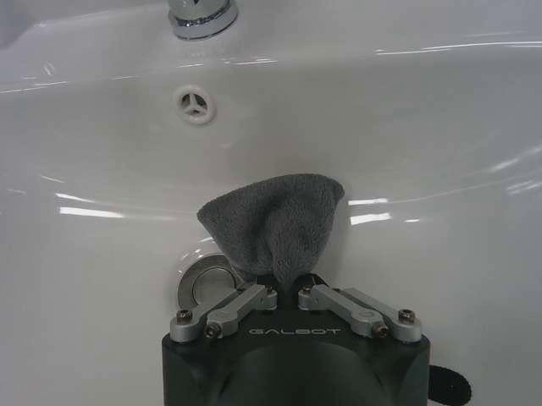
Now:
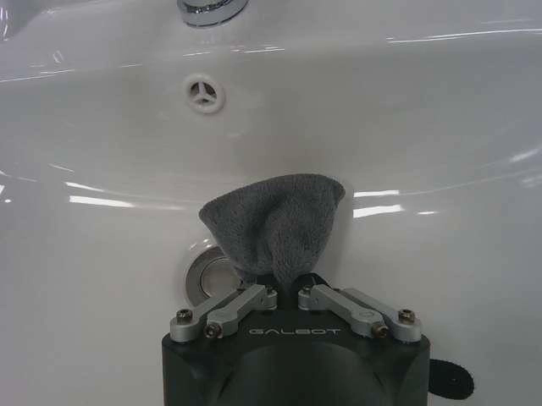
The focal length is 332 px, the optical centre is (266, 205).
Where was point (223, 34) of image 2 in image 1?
[214, 46]
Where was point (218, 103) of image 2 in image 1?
[210, 114]
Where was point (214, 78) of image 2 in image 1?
[205, 89]
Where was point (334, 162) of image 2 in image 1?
[326, 171]
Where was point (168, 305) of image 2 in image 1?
[162, 316]
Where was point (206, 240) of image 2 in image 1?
[198, 250]
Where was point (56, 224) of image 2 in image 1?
[48, 235]
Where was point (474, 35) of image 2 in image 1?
[458, 47]
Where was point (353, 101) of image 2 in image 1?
[342, 111]
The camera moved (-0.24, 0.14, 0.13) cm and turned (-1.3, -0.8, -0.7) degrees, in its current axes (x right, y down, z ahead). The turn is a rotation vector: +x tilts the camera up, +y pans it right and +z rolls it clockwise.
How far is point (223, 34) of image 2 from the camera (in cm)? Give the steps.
Same point in image 1: (214, 46)
Lens distortion: small
With the camera's turn undone = (214, 46) rotated by (1.3, 0.8, 0.7) degrees = (220, 36)
Parallax in x = 220 - 223 = -3 px, too small to triangulate
Depth by eye ≈ 21.2 cm
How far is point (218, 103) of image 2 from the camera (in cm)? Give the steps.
Same point in image 1: (210, 114)
Lens distortion: small
With the camera's turn undone = (210, 114) rotated by (1.3, 0.8, 0.7) degrees = (216, 105)
Parallax in x = 216 - 218 = -2 px, too small to triangulate
Depth by eye ≈ 22.3 cm
